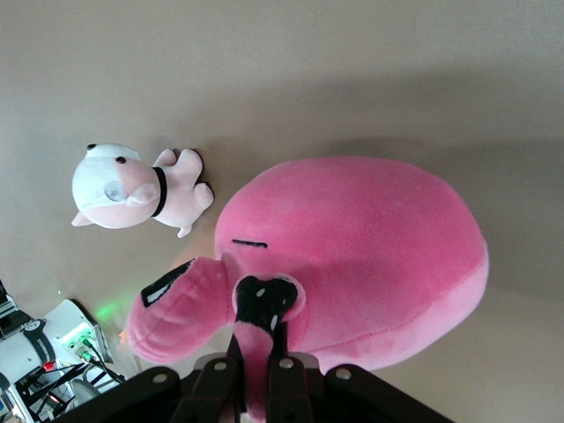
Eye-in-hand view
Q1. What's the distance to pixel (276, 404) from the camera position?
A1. 9.0 cm.

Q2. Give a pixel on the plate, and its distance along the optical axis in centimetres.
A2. I can't answer that: there isn't a plate in the photo.

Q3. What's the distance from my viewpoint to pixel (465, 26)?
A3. 29.1 cm.

